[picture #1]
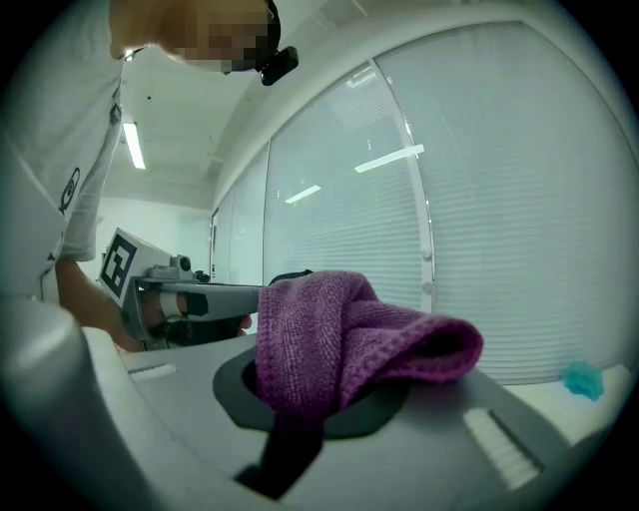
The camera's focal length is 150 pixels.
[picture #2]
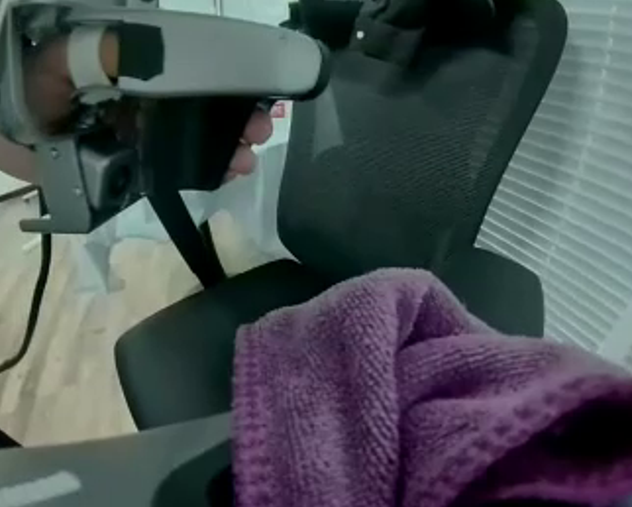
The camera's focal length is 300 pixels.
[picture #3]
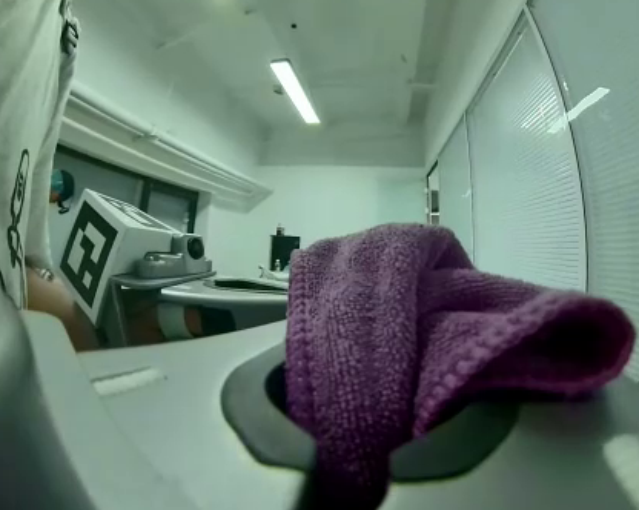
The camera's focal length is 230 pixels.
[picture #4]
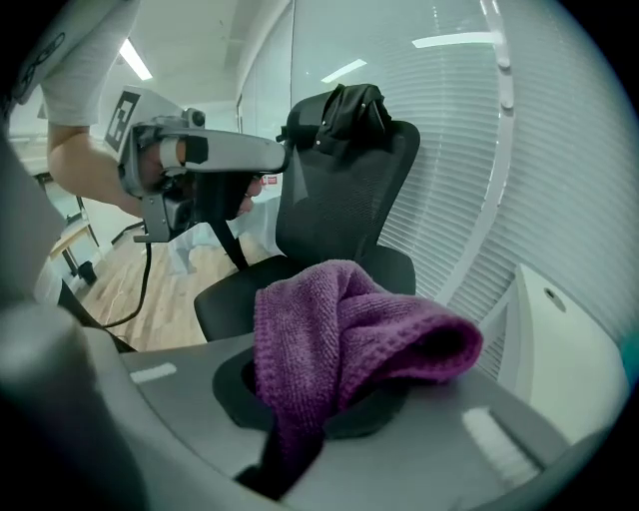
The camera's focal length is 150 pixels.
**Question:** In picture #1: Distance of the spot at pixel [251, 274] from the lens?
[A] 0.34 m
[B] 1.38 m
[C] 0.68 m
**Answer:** B

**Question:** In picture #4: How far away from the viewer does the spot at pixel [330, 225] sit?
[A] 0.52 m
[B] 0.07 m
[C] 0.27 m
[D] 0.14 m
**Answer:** A

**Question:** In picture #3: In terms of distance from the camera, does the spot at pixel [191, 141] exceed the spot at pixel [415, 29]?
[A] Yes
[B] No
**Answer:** A

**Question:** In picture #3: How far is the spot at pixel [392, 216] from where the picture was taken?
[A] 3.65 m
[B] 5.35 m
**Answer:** A

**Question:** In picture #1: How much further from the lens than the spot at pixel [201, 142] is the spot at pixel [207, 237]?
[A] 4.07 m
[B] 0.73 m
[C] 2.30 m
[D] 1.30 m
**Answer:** D

